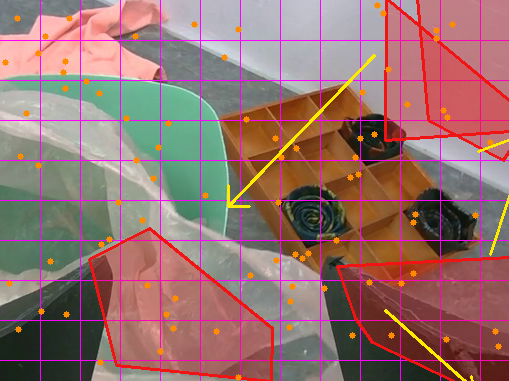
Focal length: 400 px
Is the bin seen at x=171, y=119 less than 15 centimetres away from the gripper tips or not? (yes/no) No
